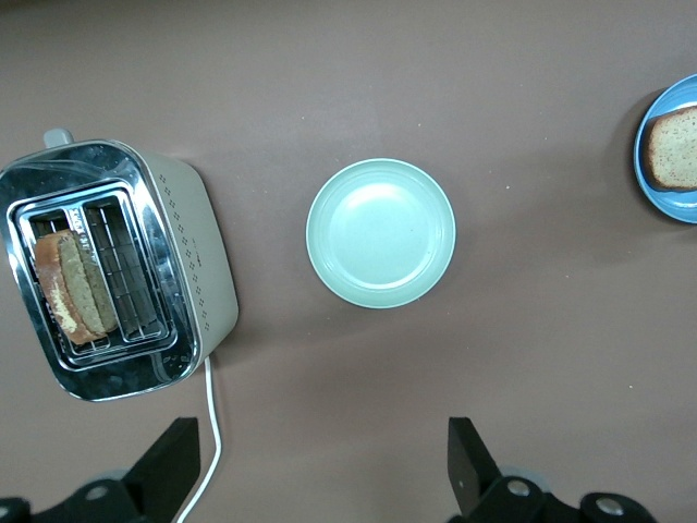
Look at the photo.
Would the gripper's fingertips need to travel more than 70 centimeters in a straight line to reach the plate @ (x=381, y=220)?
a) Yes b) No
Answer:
b) No
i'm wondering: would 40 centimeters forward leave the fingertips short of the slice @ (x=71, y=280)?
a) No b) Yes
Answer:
a) No
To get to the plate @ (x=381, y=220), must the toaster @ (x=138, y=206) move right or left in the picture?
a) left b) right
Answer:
b) right
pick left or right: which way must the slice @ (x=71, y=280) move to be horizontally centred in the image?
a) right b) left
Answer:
a) right
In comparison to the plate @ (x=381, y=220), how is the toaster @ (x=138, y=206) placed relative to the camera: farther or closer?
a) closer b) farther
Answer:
a) closer
